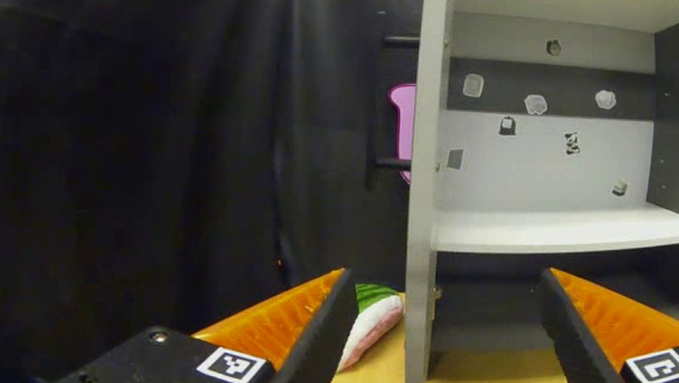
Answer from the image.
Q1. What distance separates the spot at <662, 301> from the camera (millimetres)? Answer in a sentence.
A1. Measured from the camera, the spot at <662, 301> is 124 millimetres away.

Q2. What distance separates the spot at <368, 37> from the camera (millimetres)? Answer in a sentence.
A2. Measured from the camera, the spot at <368, 37> is 203 millimetres away.

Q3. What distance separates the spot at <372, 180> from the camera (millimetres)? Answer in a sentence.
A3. Measured from the camera, the spot at <372, 180> is 222 millimetres away.

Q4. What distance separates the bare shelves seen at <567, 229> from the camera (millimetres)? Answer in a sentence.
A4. Measured from the camera, the bare shelves seen at <567, 229> is 132 millimetres away.

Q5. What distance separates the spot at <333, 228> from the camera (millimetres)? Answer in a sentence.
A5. Measured from the camera, the spot at <333, 228> is 238 millimetres away.

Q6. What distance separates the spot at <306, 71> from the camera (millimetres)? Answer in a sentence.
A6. Measured from the camera, the spot at <306, 71> is 219 millimetres away.

